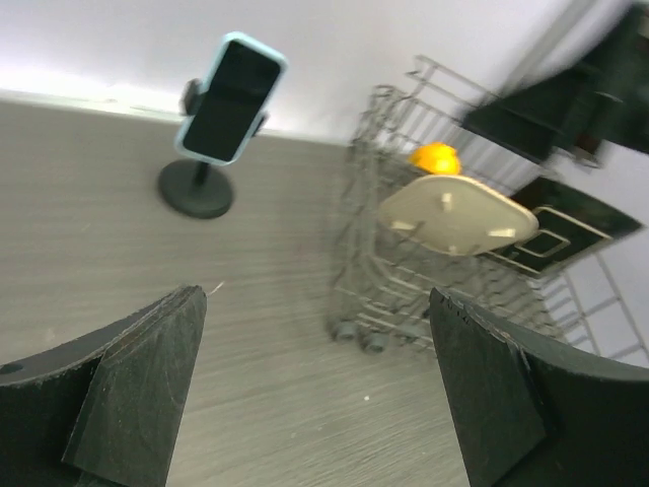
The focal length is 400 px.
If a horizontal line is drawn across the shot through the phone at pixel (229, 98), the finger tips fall below it.
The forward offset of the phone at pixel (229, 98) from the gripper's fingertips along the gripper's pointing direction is 32.8 cm.
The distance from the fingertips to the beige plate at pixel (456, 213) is 44.5 cm.
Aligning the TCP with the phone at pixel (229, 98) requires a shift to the left.
